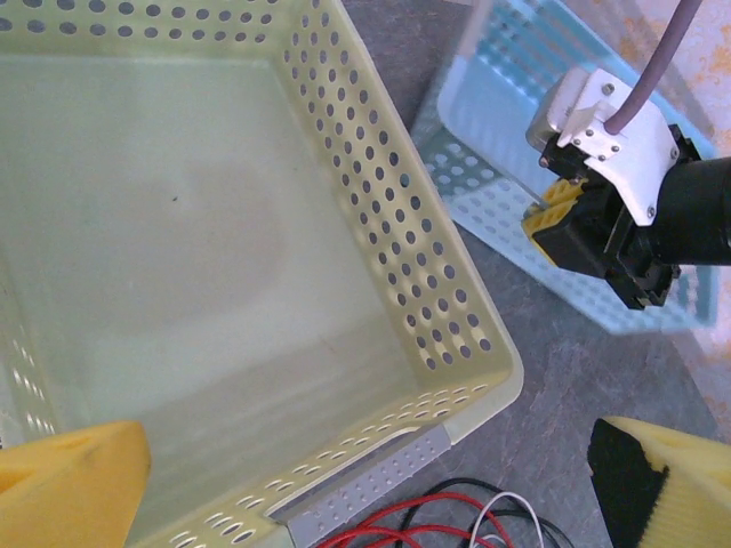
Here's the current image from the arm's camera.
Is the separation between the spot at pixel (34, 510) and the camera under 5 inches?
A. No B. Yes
B

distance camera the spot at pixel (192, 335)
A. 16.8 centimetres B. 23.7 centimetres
B

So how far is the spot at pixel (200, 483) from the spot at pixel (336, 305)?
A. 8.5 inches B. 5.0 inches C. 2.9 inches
B

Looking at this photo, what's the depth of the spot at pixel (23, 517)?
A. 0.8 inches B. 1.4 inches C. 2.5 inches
C

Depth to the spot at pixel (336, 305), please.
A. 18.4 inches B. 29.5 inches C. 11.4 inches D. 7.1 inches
C

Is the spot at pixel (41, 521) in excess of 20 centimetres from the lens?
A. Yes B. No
B

